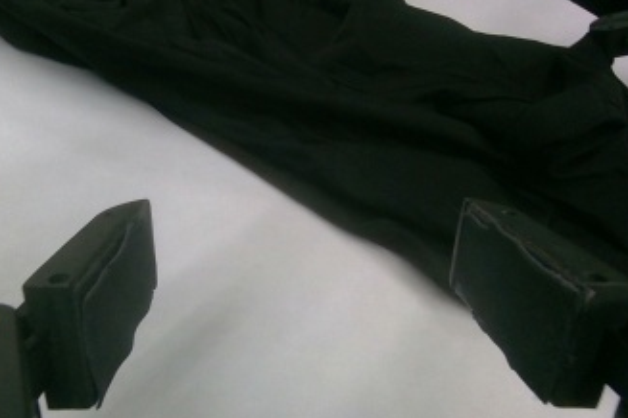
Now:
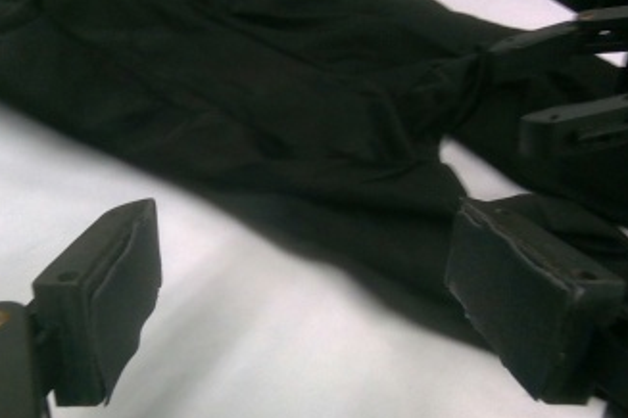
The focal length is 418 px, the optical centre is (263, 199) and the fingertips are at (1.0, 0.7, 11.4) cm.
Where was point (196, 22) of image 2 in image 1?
[247, 36]
